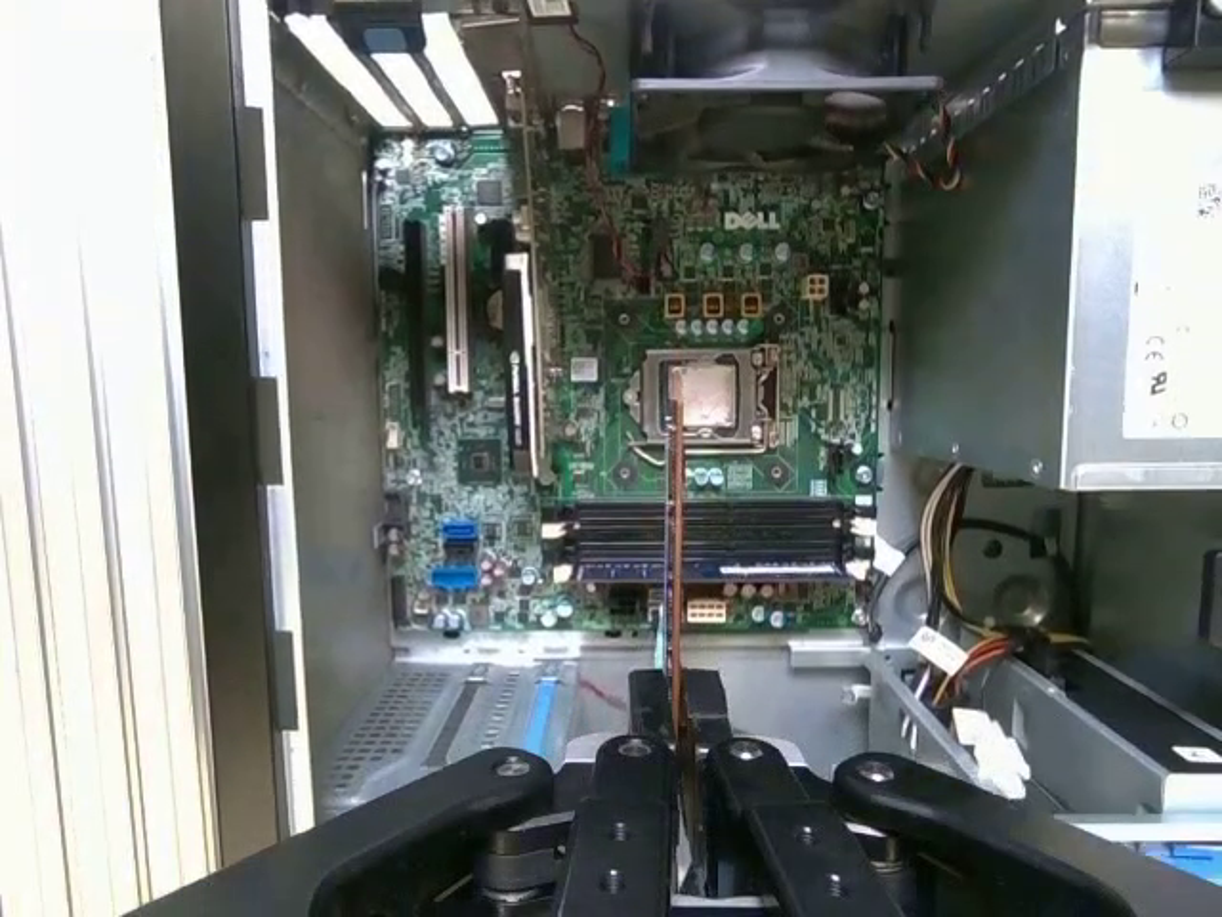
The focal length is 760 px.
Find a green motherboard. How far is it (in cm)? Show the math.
Pixel: (728, 285)
Edges: (382, 383), (877, 383)
Size in pixels = 877 - 382 = 495 px
Physical size: about 24.3 cm
Depth = focal length * physical size / size in pixels = 760 * 24.3 / 495 = 37.3 cm
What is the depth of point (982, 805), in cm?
10.0
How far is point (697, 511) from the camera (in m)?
0.370
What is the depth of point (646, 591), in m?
0.379
